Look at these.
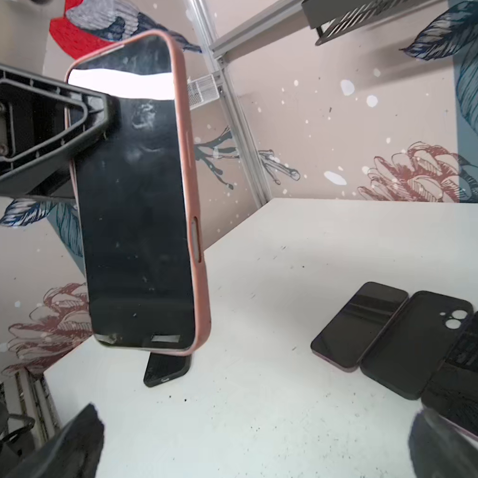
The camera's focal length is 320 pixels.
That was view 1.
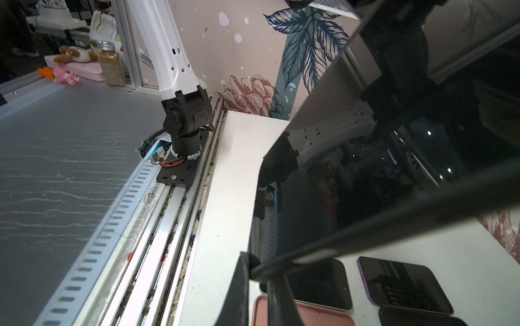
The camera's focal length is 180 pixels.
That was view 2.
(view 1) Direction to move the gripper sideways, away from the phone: left.
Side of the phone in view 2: right.
